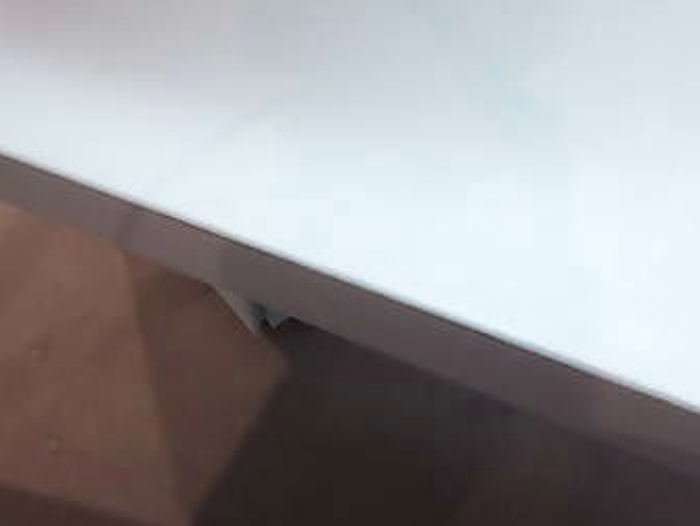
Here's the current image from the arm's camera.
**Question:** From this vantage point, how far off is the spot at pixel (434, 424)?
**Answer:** 1.044 m

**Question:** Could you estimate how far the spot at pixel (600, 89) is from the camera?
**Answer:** 0.231 m

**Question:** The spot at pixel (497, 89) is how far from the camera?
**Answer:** 0.235 m

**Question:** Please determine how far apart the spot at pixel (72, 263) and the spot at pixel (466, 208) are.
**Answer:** 1.098 m

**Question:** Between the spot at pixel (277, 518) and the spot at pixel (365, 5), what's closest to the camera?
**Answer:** the spot at pixel (365, 5)

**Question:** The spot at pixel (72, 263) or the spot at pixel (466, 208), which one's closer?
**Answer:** the spot at pixel (466, 208)

